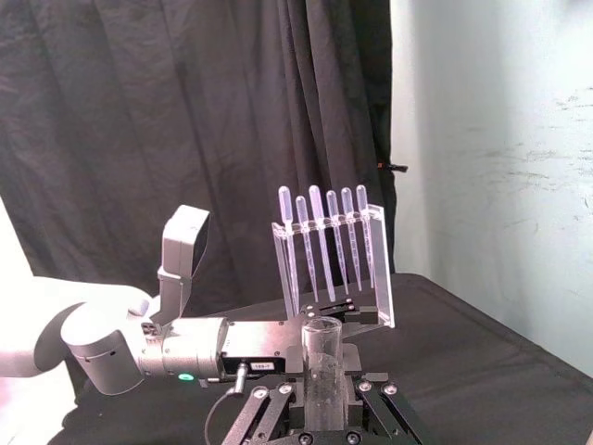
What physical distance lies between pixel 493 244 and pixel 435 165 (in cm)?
31.8

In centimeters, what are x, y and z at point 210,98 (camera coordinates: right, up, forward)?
(-27.8, 40.4, 113.4)

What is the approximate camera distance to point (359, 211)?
0.55 metres

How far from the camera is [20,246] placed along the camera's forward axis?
1.27m

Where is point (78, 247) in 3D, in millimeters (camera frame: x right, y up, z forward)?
(-774, -69, 1265)

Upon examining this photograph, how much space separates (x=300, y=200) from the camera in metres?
0.52

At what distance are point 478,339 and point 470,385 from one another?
0.337 feet

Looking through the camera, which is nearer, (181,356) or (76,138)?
(181,356)

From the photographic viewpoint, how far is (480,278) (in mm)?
1031

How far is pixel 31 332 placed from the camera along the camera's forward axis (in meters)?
0.35

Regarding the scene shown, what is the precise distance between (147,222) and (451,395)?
109.3cm

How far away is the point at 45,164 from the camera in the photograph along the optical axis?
3.948ft

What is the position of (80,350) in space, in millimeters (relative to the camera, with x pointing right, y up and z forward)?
(-199, -111, 328)

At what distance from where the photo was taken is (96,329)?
0.33 meters

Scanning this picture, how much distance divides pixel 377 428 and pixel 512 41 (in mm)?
873

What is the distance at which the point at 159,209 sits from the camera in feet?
4.01

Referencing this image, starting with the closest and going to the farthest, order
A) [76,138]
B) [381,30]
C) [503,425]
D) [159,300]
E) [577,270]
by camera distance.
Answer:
[159,300]
[503,425]
[577,270]
[381,30]
[76,138]

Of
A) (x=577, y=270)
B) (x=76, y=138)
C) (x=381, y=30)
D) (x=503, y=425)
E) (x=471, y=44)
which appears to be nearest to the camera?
(x=503, y=425)

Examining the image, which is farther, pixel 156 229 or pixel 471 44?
pixel 156 229

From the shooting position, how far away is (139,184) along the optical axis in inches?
47.41

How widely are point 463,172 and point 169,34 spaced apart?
0.96 m

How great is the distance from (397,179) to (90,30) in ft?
3.79

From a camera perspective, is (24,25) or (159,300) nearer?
(159,300)
